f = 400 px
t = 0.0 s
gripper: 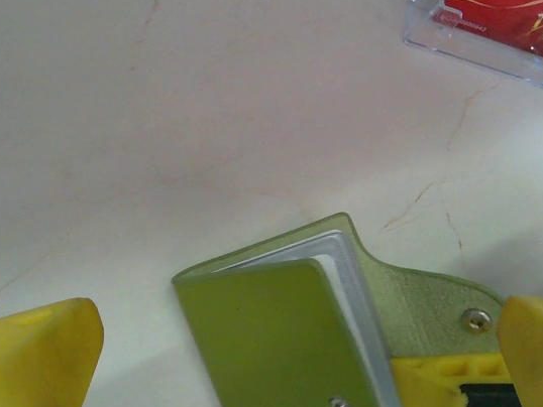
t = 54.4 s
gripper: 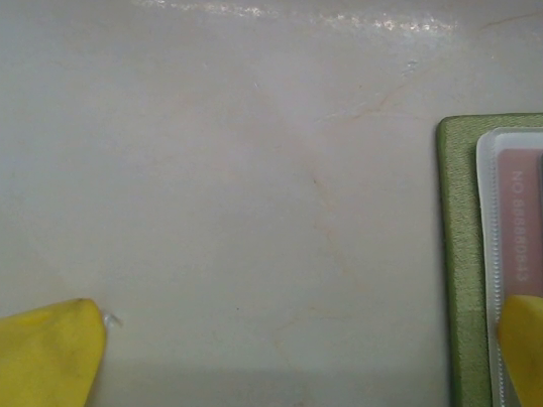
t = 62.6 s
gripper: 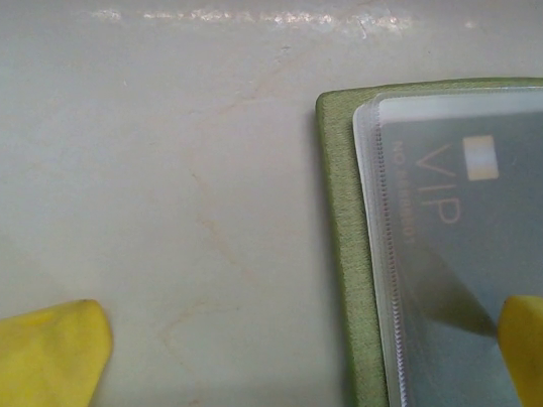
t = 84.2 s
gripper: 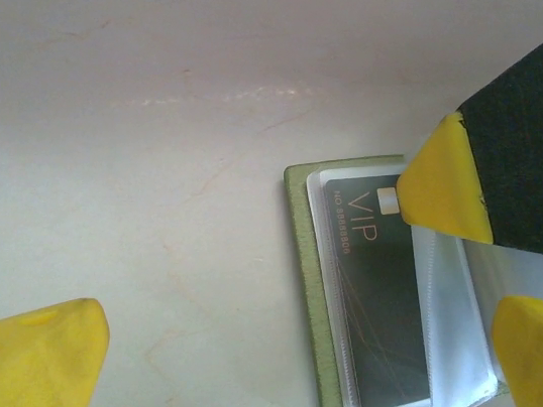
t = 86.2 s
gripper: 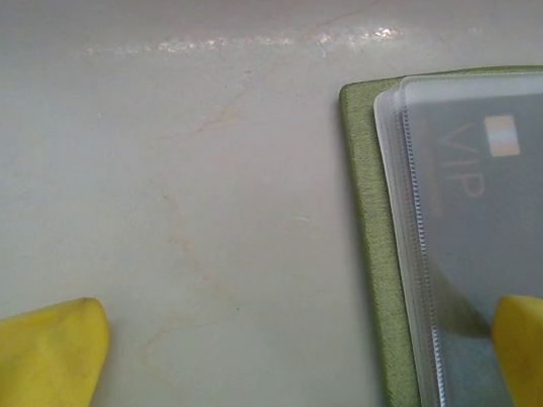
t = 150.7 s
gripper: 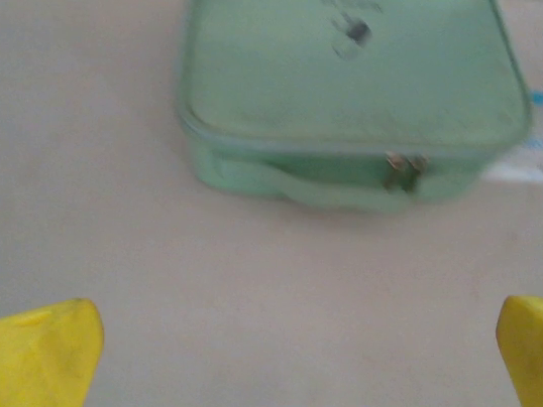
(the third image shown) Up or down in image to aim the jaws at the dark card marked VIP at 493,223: up
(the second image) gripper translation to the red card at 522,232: 2.2 inches right, 0.6 inches up, 0.6 inches forward
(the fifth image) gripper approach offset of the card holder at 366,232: 0.8 inches
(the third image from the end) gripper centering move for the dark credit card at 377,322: 1.2 inches right, 1.9 inches down
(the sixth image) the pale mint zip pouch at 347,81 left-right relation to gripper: right
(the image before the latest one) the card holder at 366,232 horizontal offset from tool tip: 0.7 inches right
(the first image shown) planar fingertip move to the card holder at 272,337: 0.3 inches left, 1.6 inches down
